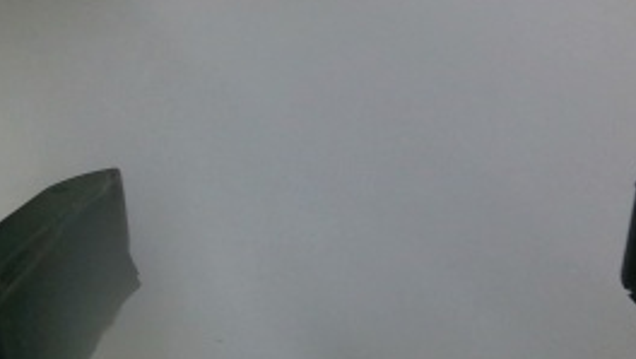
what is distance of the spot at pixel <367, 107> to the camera 273 mm.
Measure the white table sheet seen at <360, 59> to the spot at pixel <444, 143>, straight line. 84 mm.
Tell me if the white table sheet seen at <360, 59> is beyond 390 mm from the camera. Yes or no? No.
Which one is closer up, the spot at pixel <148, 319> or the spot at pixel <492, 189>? The spot at pixel <148, 319>.
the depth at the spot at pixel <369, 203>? 225 mm.
